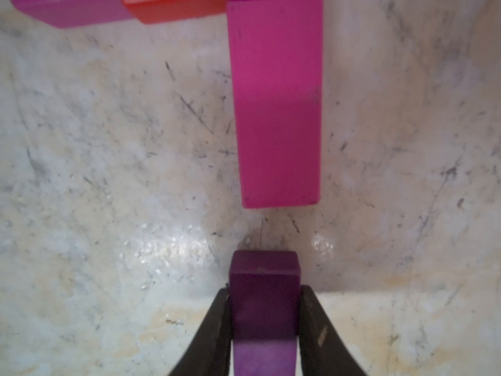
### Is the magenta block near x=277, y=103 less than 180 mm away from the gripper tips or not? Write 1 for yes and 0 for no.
1

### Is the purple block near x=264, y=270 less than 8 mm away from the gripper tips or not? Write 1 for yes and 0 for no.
0

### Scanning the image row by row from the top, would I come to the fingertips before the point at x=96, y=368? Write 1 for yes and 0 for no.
1

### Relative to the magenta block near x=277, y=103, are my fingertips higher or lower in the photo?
lower

